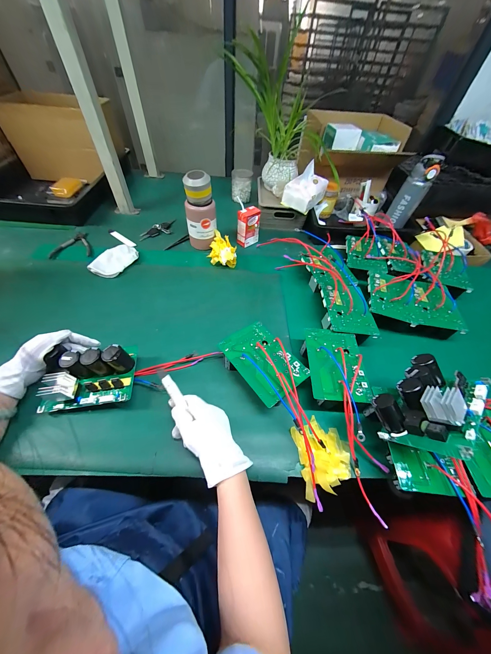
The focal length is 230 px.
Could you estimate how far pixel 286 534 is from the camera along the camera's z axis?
47.5 cm

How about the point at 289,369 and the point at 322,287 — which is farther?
the point at 322,287

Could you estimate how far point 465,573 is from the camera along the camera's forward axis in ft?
1.644

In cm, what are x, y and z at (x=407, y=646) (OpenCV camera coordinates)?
(50.4, 99.8, 70.8)

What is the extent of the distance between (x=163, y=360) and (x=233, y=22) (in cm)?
147.3

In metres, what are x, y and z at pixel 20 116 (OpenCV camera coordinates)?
(-0.765, -0.718, 0.773)

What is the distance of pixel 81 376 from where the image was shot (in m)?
0.415

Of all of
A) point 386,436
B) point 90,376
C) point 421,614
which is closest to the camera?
point 386,436

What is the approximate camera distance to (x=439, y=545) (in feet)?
1.864

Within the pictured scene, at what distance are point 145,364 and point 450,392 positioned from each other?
51.7cm

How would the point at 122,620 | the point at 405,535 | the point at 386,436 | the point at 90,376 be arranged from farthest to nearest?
the point at 405,535
the point at 90,376
the point at 386,436
the point at 122,620

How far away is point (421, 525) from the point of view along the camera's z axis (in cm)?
61.6

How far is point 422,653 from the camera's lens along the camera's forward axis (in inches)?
27.24

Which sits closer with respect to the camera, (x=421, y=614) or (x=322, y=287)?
(x=322, y=287)

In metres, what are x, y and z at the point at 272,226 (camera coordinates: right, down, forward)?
(0.097, -0.364, 0.822)

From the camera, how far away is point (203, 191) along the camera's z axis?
0.604 meters

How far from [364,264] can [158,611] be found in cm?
78.1

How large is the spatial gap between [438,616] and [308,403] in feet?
3.042

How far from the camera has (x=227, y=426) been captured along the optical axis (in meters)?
0.366

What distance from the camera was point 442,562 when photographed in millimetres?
556

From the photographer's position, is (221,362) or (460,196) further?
(460,196)

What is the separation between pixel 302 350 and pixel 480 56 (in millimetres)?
1239

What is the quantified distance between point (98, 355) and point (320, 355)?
0.411 metres
